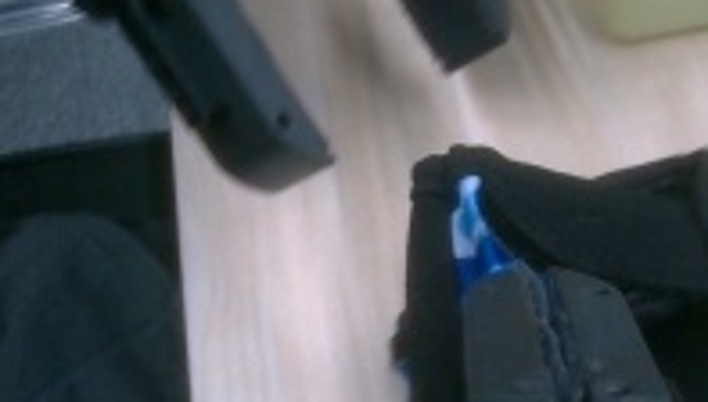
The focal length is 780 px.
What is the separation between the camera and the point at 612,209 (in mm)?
112

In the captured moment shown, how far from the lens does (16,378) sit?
27.7 cm

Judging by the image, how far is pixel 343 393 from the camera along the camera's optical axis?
6.56 inches

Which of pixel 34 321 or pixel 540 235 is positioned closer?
pixel 540 235

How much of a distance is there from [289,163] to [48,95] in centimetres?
113.7

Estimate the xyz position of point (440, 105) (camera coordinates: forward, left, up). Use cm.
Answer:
(21.5, -2.4, 2.6)

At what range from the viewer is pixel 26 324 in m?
0.294

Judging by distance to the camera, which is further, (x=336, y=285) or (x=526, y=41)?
(x=526, y=41)

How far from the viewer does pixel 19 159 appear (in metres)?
0.466

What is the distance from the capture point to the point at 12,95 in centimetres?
120.8

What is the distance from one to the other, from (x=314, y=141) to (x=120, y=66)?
3.718ft

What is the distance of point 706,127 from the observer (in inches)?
7.79

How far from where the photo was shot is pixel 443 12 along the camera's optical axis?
0.192m

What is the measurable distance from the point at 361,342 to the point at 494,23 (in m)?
0.081

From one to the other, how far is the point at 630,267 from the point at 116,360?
0.217 meters

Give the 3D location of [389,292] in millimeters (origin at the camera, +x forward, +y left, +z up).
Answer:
(181, -9, -21)

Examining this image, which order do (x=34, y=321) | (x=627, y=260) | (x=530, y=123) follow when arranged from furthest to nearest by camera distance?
(x=34, y=321)
(x=530, y=123)
(x=627, y=260)

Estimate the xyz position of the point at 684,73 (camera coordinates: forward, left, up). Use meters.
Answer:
(0.211, -0.092, 0.036)

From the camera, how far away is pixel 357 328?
17.6 cm

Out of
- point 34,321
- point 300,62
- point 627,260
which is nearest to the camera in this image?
point 627,260

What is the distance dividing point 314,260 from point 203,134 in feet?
0.162

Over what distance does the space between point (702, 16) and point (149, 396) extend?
0.685 feet

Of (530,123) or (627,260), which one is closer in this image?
(627,260)
